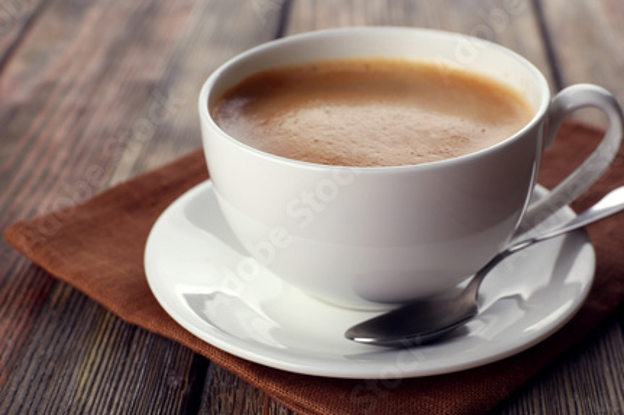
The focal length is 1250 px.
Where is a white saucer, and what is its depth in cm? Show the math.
Position in the image: (319, 326)
Opposite edges: (149, 282), (566, 317)
Size in the image = √((566 − 149)² + (317 − 282)²) = 418 px
True size ≈ 13.2 cm
Distance from the camera = focal length × true size / size in the image = 1250 × 13.2 / 418 = 39.5 cm
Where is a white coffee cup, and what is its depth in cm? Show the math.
Position in the image: (393, 201)
Opposite edges: (222, 204), (618, 143)
Size in the image = √((618 − 222)² + (204 − 143)²) = 401 px
True size ≈ 12.2 cm
Distance from the camera = focal length × true size / size in the image = 1250 × 12.2 / 401 = 38.0 cm
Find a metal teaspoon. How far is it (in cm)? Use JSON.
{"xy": [466, 300], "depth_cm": 39.2}
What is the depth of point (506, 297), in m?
0.396
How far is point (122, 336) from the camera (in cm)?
40.5
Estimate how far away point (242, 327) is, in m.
0.382
